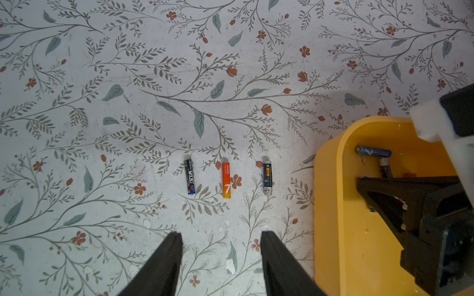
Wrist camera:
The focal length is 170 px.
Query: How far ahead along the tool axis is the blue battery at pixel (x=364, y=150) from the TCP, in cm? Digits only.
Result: 13.1
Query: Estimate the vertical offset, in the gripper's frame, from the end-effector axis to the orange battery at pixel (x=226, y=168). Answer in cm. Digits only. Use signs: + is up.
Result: -3.3
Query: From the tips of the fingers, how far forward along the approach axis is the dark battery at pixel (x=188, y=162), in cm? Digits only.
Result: 12.1
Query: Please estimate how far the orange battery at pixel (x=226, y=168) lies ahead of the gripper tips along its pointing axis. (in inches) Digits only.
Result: 4.7
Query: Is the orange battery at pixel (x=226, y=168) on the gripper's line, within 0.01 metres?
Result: no
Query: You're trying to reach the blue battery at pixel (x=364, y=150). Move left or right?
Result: right
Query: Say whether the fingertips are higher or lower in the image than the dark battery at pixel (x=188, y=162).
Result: lower
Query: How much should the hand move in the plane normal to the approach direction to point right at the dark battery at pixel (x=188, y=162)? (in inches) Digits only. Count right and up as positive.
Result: [-1.9, -1.1]
